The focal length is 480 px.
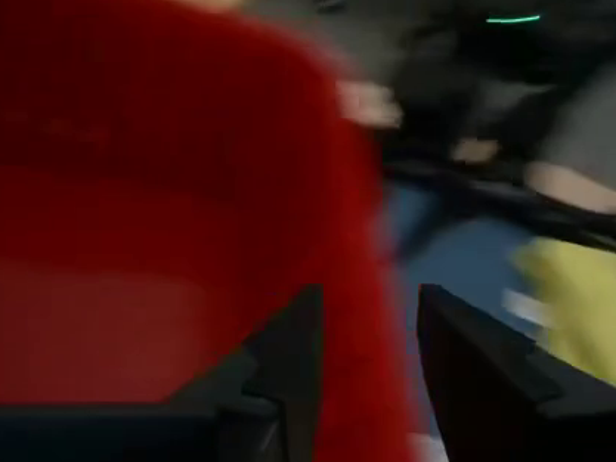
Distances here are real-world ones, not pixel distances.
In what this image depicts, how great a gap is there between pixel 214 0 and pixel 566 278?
59.9cm

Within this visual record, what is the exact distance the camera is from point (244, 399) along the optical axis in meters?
0.059

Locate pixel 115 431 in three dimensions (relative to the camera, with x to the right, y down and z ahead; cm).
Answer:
(-1.4, 1.5, 3.6)

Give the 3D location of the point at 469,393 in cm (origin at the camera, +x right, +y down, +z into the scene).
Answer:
(2.6, 2.7, 7.7)

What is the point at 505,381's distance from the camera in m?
0.064

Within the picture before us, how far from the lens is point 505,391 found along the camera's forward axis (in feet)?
0.209

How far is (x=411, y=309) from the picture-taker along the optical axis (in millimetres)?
540

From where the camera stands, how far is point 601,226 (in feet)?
2.233

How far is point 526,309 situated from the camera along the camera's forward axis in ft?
1.955

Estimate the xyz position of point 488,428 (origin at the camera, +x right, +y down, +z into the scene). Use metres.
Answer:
(0.027, 0.030, 0.070)

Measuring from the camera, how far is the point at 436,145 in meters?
0.357

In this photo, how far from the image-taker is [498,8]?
12.40 inches

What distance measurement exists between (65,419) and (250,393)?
0.089ft

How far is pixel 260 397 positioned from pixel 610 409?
0.129ft

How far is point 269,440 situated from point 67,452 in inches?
0.83

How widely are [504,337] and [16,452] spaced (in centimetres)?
6.6

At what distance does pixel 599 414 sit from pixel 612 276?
0.692m

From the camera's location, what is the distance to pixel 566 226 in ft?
2.215
